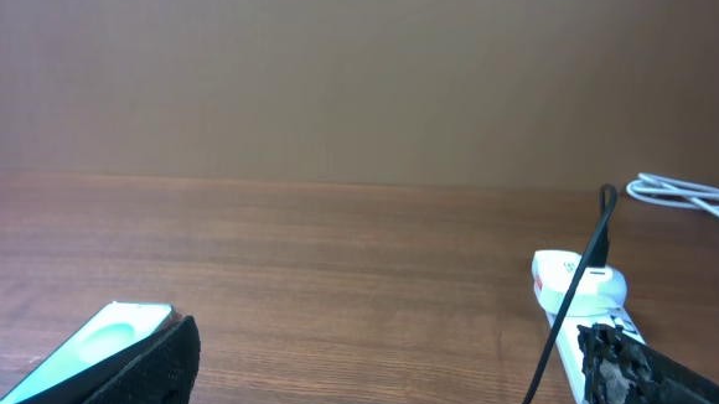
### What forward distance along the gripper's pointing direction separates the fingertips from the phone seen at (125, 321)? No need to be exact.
8 inches

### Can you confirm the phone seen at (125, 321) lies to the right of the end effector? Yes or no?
no

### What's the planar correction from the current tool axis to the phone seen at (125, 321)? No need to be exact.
left by 9 inches / down by 7 inches

